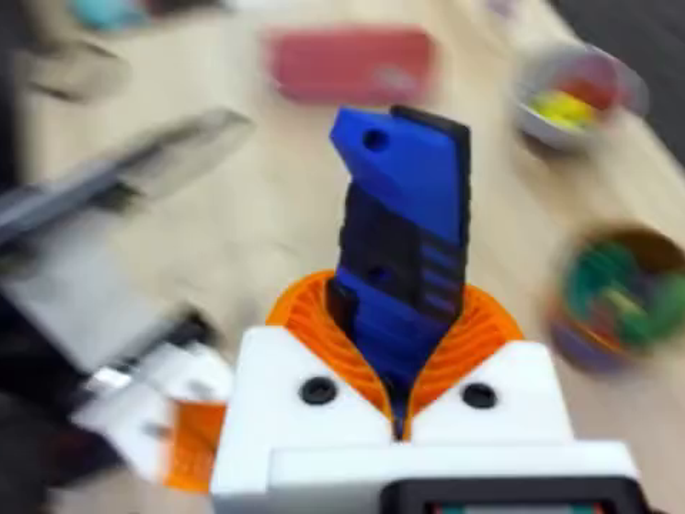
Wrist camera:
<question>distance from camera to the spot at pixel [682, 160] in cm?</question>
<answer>About 181.5 cm from the camera.</answer>
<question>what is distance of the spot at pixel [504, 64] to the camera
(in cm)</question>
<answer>Its depth is about 75.0 cm.</answer>
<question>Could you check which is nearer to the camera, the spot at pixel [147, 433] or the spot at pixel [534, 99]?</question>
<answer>the spot at pixel [147, 433]</answer>
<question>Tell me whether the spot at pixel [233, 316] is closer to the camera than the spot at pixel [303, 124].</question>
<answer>yes</answer>
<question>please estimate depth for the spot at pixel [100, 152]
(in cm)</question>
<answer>Depth: 70.4 cm.</answer>
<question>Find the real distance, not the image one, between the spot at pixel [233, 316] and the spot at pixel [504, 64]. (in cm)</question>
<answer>My estimate is 52.6 cm.</answer>
